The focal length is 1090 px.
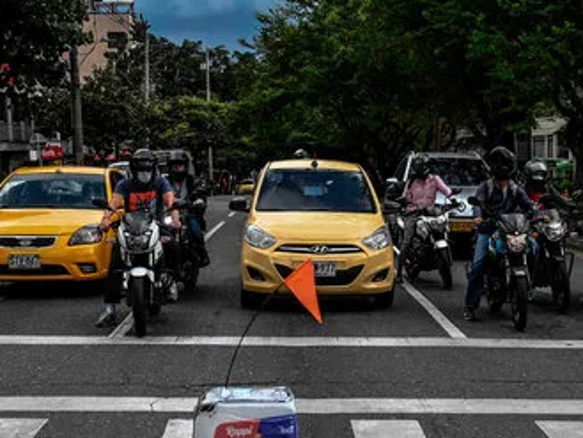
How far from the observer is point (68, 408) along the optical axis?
7929 millimetres

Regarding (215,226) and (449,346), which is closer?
(449,346)

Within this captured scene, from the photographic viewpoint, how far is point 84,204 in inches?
596

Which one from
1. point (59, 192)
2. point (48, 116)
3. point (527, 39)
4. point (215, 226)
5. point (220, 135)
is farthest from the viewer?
point (220, 135)

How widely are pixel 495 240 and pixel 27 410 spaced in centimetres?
585

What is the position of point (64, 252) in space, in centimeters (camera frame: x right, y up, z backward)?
(-285, -43, -1388)

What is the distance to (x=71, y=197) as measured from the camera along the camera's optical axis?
15.3 meters

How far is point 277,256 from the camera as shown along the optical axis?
40.6 feet

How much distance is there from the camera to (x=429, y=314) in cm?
1259

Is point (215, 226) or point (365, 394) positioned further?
point (215, 226)

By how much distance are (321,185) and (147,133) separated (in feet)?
164

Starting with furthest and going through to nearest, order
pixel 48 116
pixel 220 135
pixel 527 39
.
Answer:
pixel 220 135
pixel 48 116
pixel 527 39

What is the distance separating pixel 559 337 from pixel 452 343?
1.19 metres

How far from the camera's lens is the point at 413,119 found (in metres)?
41.7

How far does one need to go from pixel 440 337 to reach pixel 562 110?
18.4 metres

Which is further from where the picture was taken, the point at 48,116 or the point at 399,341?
the point at 48,116

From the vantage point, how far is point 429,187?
1565 cm

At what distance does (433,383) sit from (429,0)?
21.0 m

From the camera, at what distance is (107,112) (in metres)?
56.8

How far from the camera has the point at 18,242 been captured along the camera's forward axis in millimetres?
13966

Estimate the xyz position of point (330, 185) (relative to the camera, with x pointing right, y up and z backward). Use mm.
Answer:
(503, 432, -14078)

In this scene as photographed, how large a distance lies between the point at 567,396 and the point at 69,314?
6.35 metres

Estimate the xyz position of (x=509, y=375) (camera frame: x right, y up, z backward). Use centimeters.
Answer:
(184, -131, -911)
